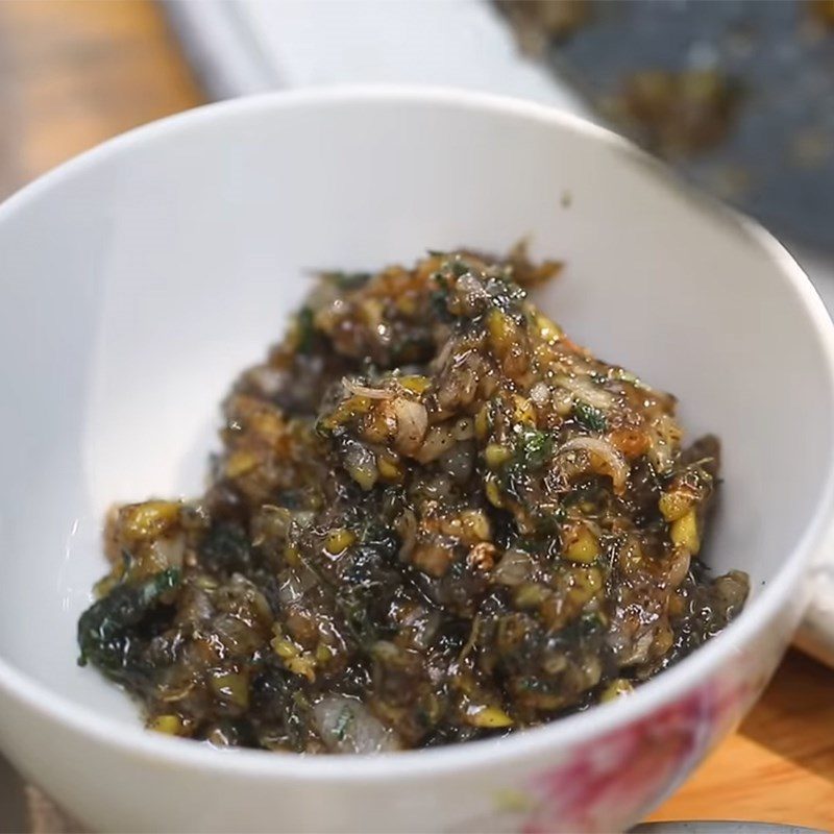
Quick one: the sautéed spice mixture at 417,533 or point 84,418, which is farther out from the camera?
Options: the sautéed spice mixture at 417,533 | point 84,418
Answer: point 84,418
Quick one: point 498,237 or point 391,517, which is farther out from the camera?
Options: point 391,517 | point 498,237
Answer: point 498,237
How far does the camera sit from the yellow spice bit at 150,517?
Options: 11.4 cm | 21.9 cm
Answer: 21.9 cm
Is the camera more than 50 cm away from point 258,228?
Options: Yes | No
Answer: No
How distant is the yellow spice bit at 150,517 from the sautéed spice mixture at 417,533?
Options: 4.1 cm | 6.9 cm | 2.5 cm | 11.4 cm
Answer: 4.1 cm
